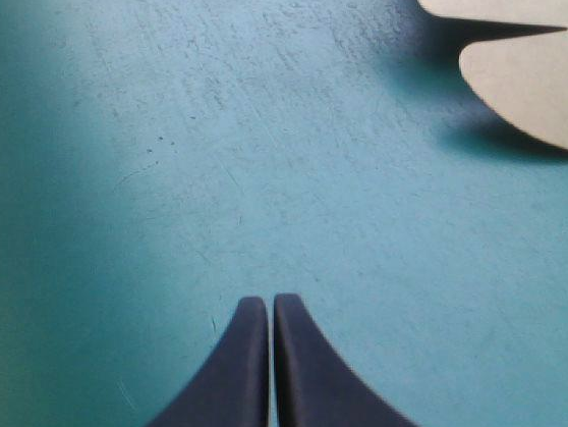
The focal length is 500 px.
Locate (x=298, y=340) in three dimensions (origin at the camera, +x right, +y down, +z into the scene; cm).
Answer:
(0.3, 2.3, 9.3)

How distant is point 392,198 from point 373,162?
32mm

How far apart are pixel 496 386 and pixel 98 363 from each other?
203 mm

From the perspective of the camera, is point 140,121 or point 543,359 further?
point 140,121

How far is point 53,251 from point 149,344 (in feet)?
0.29

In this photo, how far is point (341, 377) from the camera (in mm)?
82

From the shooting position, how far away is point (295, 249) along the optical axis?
0.30 meters

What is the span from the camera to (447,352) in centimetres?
26.9

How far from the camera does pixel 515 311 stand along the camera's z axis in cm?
28.2

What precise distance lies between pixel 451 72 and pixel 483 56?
0.03m

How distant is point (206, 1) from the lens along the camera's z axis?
460 millimetres

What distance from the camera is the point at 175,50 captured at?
41.9 centimetres

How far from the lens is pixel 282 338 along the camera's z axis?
0.10 m

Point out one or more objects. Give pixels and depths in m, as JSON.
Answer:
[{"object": "teal-green cover", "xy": [199, 164], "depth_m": 0.344}]

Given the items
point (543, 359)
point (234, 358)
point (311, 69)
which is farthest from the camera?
point (311, 69)

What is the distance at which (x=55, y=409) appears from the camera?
251 millimetres

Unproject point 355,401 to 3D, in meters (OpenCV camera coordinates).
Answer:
(0.010, 0.027, 0.075)

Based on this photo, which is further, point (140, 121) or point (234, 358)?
point (140, 121)
